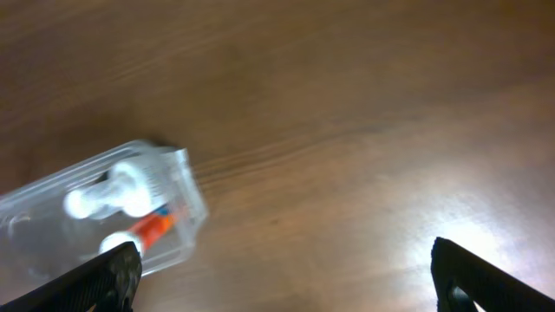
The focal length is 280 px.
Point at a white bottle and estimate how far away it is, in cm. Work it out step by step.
Location: (130, 193)
Endpoints: (65, 209), (157, 180)
Size in pixels = √((157 - 65)² + (209 - 180)²) = 96 px
Physical size ≈ 9.1 cm
Depth = focal length · physical size / size in pixels = 280 · 9.1 / 96 = 26.5 cm
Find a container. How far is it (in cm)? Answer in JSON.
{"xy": [50, 241], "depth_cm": 40.4}
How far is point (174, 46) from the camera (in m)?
0.362
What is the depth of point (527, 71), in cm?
33.8
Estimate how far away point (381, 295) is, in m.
0.382
